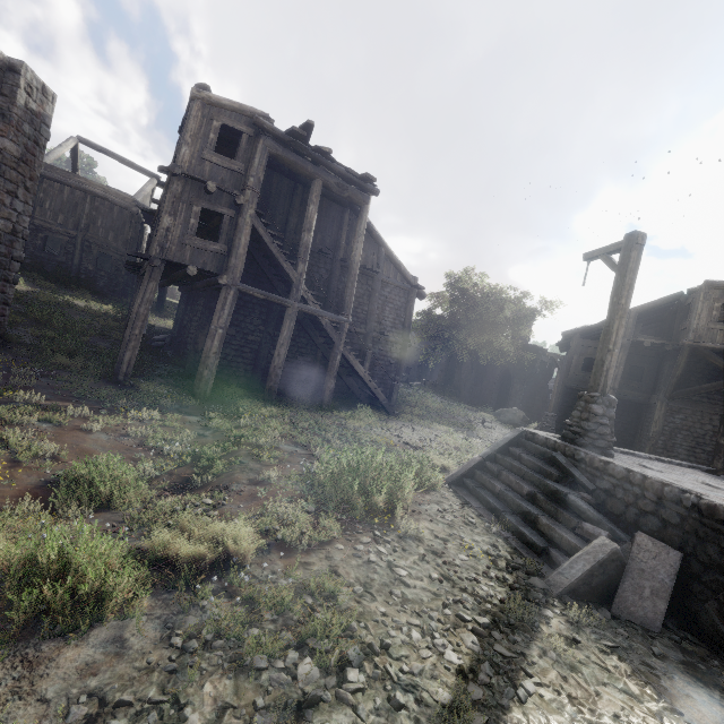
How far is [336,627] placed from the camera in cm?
317

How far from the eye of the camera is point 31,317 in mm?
14195

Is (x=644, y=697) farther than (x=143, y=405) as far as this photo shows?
No

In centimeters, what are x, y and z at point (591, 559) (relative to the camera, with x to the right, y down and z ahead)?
(299, 258, 473)

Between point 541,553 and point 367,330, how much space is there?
1348 centimetres

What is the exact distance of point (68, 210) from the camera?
806 inches

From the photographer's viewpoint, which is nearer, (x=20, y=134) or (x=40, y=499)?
(x=40, y=499)

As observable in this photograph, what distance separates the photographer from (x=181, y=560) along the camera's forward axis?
3.49m

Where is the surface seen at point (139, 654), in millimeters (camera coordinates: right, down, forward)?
(-1564, 2057, 2547)

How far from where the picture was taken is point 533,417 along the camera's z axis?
33.8 meters

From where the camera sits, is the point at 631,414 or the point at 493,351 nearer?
the point at 631,414

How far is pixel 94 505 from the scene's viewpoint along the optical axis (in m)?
5.33

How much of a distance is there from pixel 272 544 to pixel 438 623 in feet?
6.55

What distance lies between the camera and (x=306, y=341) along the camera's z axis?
1638 cm

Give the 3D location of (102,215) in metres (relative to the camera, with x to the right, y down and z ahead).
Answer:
(-15.21, -8.58, 21.20)

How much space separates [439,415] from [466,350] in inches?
438

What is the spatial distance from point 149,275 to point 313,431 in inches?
272

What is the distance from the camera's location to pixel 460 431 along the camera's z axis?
16.0 meters

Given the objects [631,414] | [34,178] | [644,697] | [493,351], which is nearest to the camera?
[644,697]

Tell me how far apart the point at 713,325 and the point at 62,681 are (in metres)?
23.4

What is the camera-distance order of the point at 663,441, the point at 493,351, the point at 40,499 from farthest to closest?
the point at 493,351 > the point at 663,441 > the point at 40,499

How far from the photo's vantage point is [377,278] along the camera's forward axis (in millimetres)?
18000

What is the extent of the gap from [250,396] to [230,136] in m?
9.83
